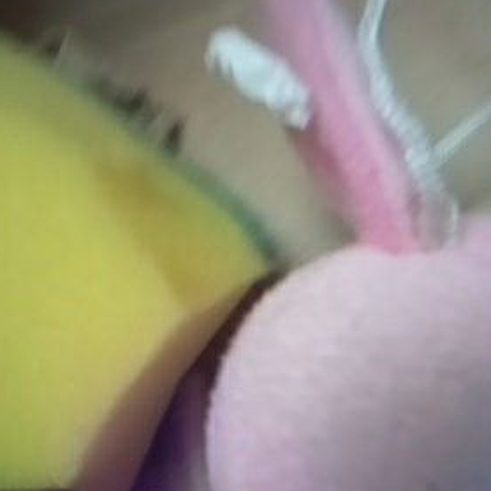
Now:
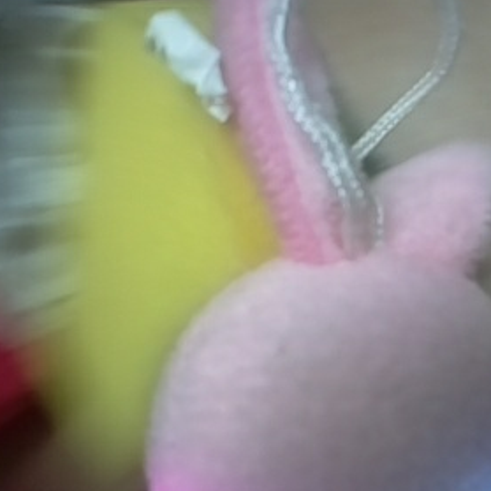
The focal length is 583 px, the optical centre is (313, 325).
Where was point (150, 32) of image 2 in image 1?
moved
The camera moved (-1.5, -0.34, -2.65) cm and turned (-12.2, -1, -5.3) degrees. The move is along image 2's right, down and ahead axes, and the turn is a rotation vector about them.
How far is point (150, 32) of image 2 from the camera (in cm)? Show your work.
Match in image 1: it moved, so can't triangulate
Depth ≈ 8.6 cm
